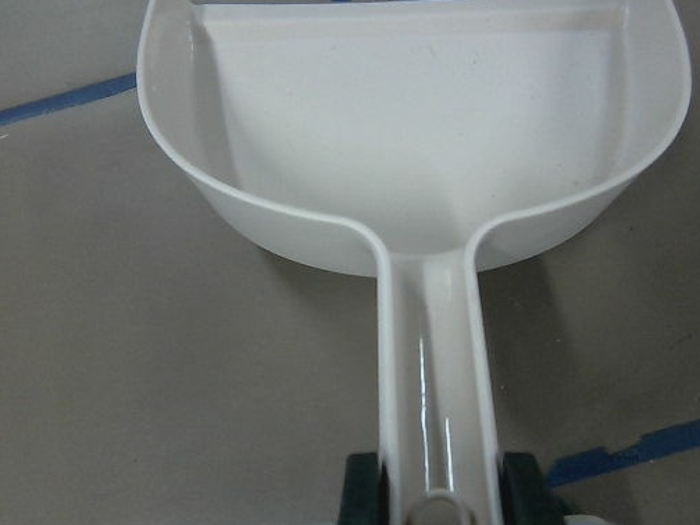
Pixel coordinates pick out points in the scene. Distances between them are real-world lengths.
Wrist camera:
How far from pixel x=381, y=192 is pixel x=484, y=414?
~154 millimetres
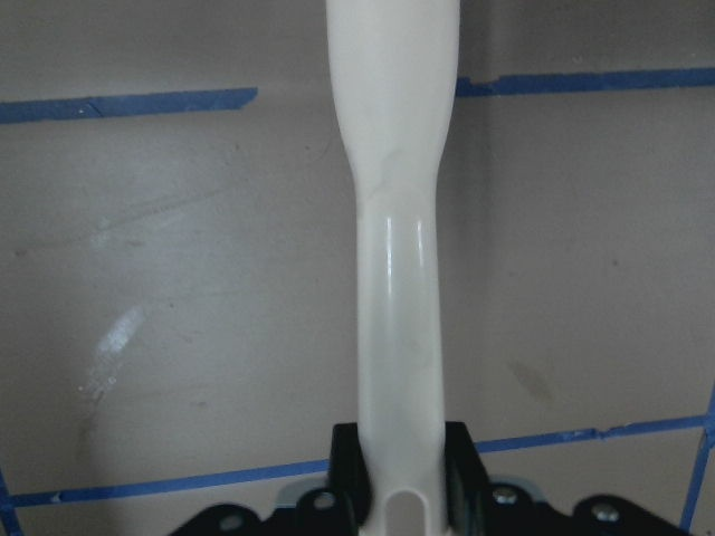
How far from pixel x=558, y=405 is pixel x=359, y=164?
~273 millimetres
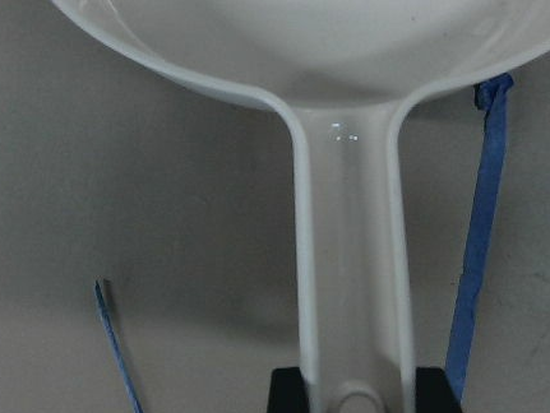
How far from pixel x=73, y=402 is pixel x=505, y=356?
~197 millimetres
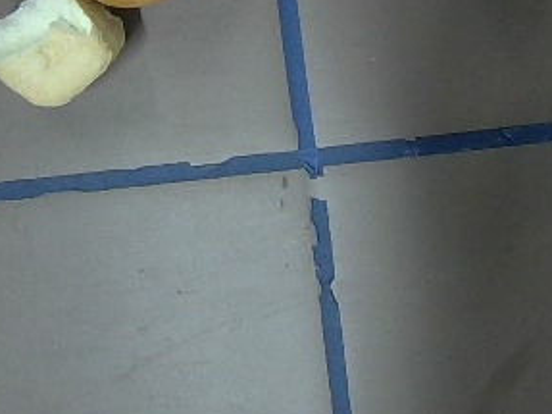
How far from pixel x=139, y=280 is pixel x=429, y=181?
~164 millimetres
